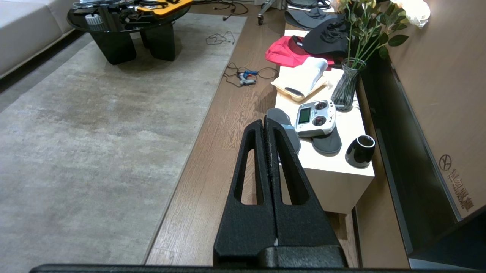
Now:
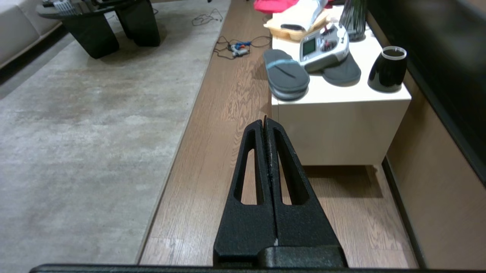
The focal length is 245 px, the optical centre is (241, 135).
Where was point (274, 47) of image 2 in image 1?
[277, 104]
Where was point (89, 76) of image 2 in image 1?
[106, 82]
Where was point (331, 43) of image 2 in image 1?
[322, 118]
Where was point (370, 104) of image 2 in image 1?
[344, 174]
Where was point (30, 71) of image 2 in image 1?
[51, 67]
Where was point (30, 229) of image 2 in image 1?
[51, 227]
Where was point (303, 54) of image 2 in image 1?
[299, 121]
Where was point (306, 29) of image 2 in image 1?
[305, 95]
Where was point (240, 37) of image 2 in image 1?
[248, 64]
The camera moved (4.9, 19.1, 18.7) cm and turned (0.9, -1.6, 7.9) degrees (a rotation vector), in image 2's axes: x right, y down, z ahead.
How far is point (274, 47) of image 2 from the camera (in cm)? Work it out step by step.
In image 1: (277, 104)
Lens distortion: small
Without the rotation = (277, 104) rotated by (-0.9, 1.6, -7.9) degrees = (280, 103)
Shift in y = 103 - 47 = 56 px
Pixels from centre = 103 - 135 = -32 px
Depth = (focal length × move down - pixels from centre × move ahead) / shift = (245 × 19.1 - (-32) × 18.7) / 56 = (4679.5 - (-598.4)) / 56 = 5277.9 / 56 = 94.2 cm
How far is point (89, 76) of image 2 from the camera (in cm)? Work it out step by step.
In image 1: (106, 82)
Lens distortion: small
Without the rotation = (106, 82) rotated by (-0.9, 1.6, -7.9) degrees = (110, 105)
Shift in y = 105 - 76 = 29 px
Pixels from centre = 105 - 135 = -30 px
Depth = (focal length × move down - pixels from centre × move ahead) / shift = (245 × 19.1 - (-30) × 18.7) / 29 = (4679.5 - (-561)) / 29 = 5240.5 / 29 = 180.7 cm
